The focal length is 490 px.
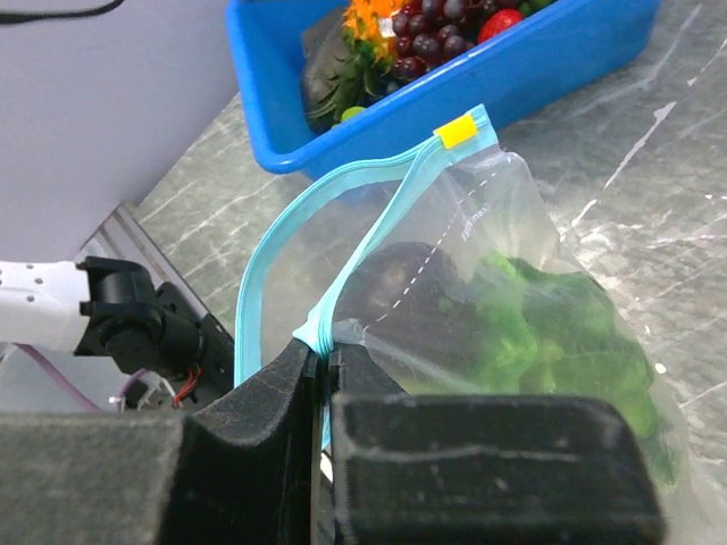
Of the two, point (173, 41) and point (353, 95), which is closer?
point (353, 95)

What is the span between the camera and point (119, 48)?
0.59 m

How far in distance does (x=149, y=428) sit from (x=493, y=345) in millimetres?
164

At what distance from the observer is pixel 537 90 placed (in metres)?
0.45

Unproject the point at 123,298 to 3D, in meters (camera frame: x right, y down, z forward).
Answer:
(-0.210, 0.022, 0.424)

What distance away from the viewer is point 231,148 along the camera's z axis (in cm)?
66.0

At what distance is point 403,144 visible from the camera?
0.46 metres

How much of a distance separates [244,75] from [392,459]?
0.52 meters

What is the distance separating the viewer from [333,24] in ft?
1.87

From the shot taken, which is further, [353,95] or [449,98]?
[353,95]

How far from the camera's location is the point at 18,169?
59.2 cm

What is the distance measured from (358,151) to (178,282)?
296 mm

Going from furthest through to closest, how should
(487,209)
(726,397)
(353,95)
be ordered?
(353,95) > (726,397) > (487,209)

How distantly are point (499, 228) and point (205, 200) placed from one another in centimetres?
52.0

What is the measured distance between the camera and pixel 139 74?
626 mm

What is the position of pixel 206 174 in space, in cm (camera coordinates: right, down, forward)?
(-21.3, -13.3, 66.0)

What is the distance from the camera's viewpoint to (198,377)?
0.51m

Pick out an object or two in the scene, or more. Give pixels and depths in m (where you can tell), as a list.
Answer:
- teal zipper [268, 244]
- dark avocado [404, 284]: 0.156 m
